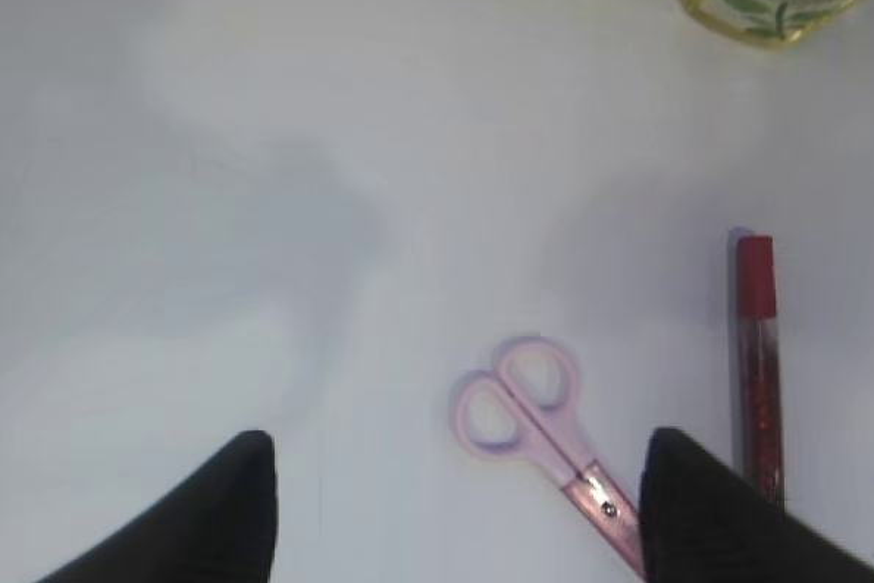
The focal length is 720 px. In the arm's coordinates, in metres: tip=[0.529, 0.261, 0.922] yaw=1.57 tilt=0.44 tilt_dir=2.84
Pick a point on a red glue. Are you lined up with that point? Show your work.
Red glue: pixel (755, 372)
Where the gripper would land: (399, 393)
Error right in the image ≈ 0.137 m
Error up in the image ≈ 0.009 m
Image right, in the arm's axes = (cos(yaw), sin(yaw)) = (cos(1.57), sin(1.57)) = (0.001, 1.000)
Image up, in the arm's axes = (-sin(yaw), cos(yaw)) = (-1.000, 0.001)
Move = error right · image right + error up · image up = 0.137 · (0.001, 1.000) + 0.009 · (-1.000, 0.001) = (-0.009, 0.137) m
Goal = tip + move = (0.529, 0.261) + (-0.009, 0.137) = (0.520, 0.398) m
Length of the move = √((-0.009)² + 0.137²) = 0.137 m
Lined up (within 0.02 m)? 0.137 ≥ 0.02, so no
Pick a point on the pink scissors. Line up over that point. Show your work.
Pink scissors: pixel (544, 431)
Where the gripper would land: (399, 393)
Error right in the image ≈ 0.056 m
Error up in the image ≈ -0.014 m
Image right, in the arm's axes = (cos(yaw), sin(yaw)) = (cos(1.57), sin(1.57)) = (0.001, 1.000)
Image up, in the arm's axes = (-sin(yaw), cos(yaw)) = (-1.000, 0.001)
Move = error right · image right + error up · image up = 0.056 · (0.001, 1.000) + (-0.014) · (-1.000, 0.001) = (0.014, 0.056) m
Goal = tip + move = (0.529, 0.261) + (0.014, 0.056) = (0.543, 0.317) m
Length of the move = √(0.014² + 0.056²) = 0.058 m
Lined up to begin with (within 0.02 m)? 0.058 ≥ 0.02, so no
